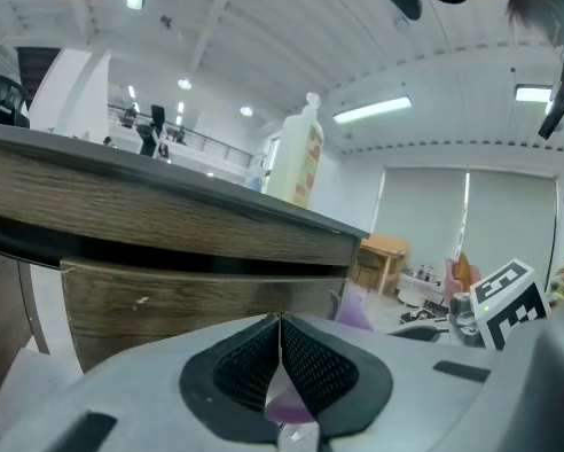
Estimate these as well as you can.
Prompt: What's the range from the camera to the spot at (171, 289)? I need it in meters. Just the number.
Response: 0.134

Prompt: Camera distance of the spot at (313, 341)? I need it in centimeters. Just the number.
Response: 7.6

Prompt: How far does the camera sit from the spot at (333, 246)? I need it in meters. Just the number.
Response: 0.254

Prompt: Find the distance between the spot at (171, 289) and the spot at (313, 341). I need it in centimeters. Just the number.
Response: 12.8

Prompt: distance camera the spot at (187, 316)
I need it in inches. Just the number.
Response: 5.7

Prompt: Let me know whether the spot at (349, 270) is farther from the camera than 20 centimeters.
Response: yes

